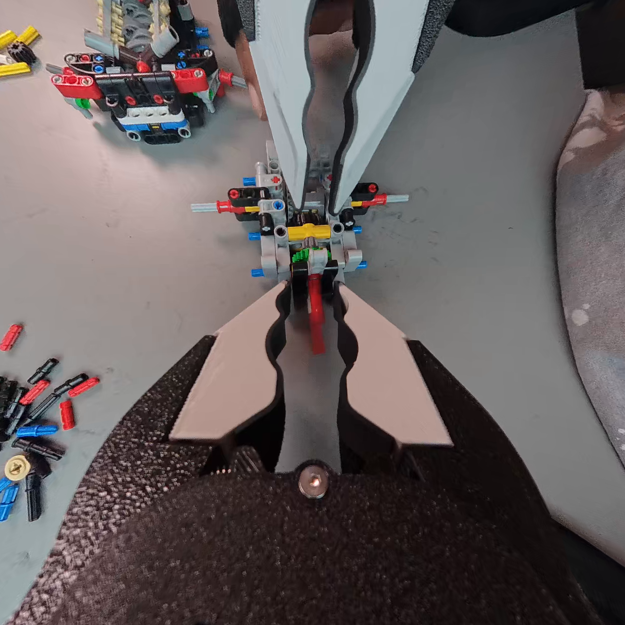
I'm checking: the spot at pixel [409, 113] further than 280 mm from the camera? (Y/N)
N
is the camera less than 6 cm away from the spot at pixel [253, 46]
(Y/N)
N
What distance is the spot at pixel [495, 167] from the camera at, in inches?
7.4 in
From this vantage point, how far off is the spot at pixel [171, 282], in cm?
16.6 cm
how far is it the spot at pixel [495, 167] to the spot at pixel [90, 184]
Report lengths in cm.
27.9 cm
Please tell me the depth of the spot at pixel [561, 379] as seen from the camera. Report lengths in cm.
16.7 cm
